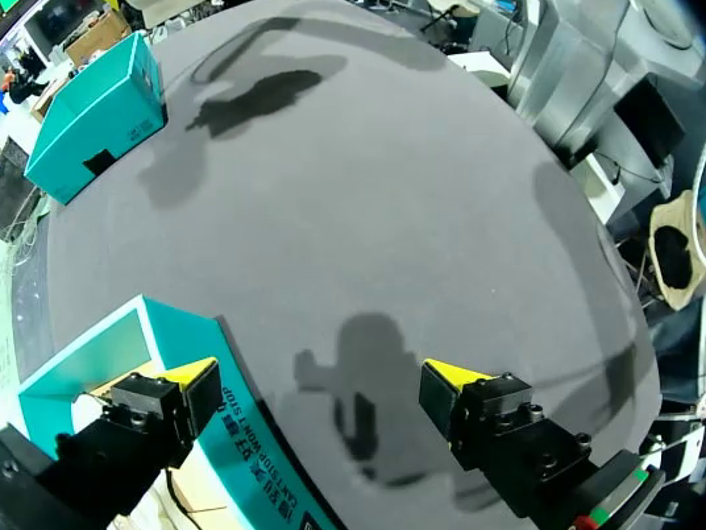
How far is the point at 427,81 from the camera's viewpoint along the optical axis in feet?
1.425

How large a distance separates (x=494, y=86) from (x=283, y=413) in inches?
44.71

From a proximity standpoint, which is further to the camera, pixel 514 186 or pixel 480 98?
pixel 480 98

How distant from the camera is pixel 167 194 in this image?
0.347 meters

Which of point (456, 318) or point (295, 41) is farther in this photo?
point (295, 41)

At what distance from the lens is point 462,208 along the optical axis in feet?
1.145

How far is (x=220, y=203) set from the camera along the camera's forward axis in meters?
0.343

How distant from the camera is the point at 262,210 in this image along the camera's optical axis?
34.1 cm

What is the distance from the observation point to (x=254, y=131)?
1.259 feet

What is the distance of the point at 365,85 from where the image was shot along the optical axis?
1.385ft

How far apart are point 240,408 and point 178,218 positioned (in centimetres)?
27.1

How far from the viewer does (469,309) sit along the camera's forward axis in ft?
1.014

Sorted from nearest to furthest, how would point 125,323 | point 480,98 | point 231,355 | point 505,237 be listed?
point 125,323
point 231,355
point 505,237
point 480,98

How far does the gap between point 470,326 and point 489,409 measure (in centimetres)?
26.0

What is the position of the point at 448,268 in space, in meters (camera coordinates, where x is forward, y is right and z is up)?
(0.323, 0.115, -0.004)

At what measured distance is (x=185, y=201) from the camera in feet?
1.128

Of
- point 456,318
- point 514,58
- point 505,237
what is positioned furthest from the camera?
point 514,58

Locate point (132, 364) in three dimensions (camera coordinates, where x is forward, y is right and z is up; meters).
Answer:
(0.241, -0.262, -0.121)

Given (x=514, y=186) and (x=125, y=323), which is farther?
(x=514, y=186)

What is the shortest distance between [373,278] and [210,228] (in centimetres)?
22.0

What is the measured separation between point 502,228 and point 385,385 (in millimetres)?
254

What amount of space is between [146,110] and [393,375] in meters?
0.573

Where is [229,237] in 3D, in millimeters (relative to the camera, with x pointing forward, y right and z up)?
(328, -155, 34)
